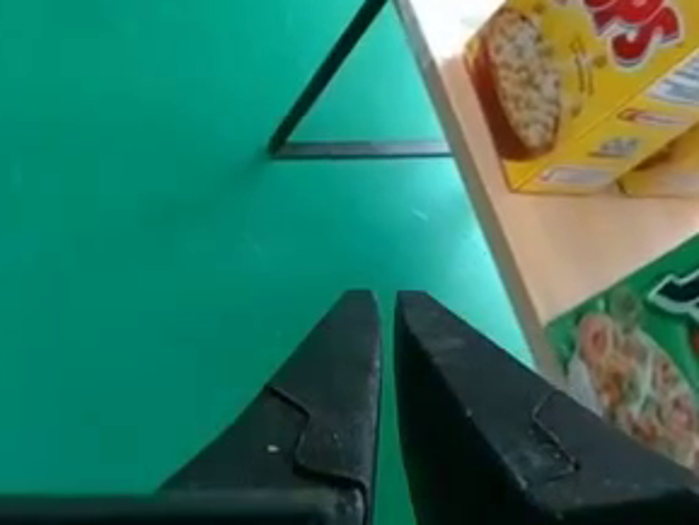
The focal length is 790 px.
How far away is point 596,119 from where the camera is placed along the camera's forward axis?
0.273 meters

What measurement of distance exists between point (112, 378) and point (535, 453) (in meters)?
0.314

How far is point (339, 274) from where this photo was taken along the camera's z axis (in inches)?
17.13

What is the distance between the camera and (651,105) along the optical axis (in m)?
0.265

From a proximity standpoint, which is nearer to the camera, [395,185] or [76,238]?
[76,238]

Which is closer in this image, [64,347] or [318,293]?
[64,347]

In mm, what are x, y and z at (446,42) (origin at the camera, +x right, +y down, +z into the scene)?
(41, -93, 332)

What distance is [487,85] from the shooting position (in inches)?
12.66

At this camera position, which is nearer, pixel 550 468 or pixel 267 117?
pixel 550 468

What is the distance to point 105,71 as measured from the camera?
1.392ft

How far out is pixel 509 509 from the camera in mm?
63

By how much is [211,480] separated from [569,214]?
10.89 inches

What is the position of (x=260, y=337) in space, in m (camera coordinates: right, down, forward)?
(-0.044, 0.036, 0.396)

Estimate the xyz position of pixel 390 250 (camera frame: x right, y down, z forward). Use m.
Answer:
(0.023, -0.008, 0.458)

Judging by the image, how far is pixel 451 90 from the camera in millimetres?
320

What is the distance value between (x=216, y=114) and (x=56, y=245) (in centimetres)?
12.5

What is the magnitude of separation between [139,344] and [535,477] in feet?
1.062

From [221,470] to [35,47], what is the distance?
40.4cm

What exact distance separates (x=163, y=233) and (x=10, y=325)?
86mm

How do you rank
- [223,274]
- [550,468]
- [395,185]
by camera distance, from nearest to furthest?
[550,468]
[223,274]
[395,185]

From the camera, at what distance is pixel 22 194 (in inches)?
14.64

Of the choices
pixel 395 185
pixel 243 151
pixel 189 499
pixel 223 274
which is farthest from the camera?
pixel 395 185

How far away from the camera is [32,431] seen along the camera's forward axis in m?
0.328
